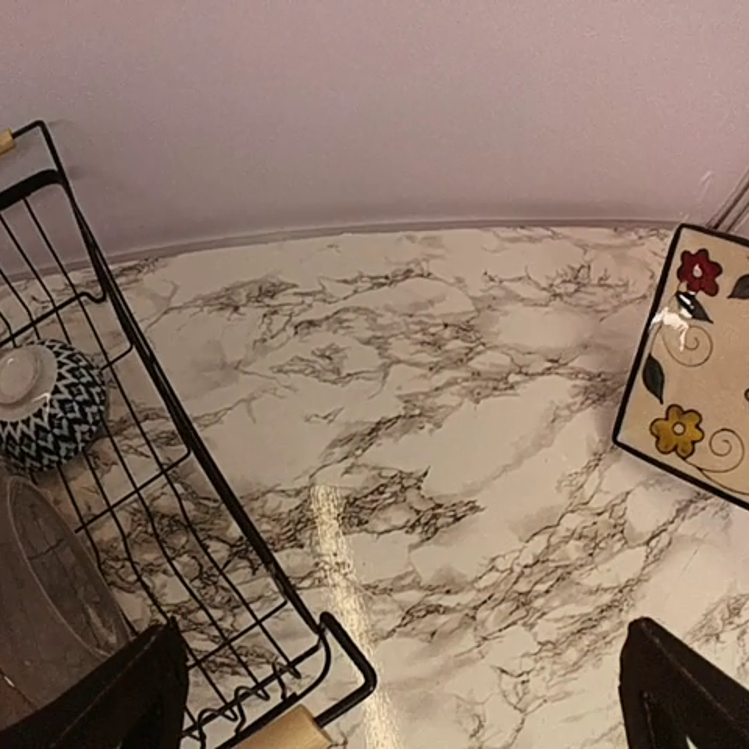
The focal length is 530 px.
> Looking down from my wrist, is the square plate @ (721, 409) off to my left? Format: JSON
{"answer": false}
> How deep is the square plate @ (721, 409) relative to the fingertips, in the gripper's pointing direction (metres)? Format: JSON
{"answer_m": 0.291}
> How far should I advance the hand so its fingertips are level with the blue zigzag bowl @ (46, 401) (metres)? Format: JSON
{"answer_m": 0.237}
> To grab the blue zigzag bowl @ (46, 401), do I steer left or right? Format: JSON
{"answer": "left"}
